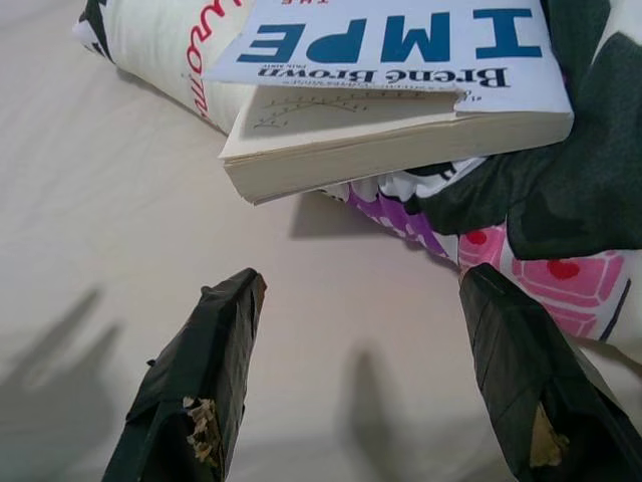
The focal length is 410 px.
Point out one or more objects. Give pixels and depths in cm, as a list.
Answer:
- book (391, 70): 17.1 cm

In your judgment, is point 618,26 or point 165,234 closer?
point 618,26

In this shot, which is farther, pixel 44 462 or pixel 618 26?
pixel 44 462

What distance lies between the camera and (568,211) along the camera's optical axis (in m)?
0.137

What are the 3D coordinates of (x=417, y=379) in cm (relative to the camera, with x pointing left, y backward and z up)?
(-4.3, -18.1, -6.5)

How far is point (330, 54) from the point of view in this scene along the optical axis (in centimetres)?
18.7

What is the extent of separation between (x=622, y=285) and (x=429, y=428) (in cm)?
9.6

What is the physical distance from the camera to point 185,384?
2.58 inches

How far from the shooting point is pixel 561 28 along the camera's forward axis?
0.160m

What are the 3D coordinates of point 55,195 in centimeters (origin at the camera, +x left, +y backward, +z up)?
(23.3, -35.6, 3.4)

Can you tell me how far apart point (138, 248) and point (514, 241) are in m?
0.242

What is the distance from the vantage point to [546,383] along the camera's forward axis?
6.6 centimetres

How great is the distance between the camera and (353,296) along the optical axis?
214mm

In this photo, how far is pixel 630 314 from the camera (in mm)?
138

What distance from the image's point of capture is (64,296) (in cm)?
27.8

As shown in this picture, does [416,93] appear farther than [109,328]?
No

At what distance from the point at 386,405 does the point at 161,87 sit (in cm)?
35.2

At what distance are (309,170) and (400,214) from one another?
0.050 metres
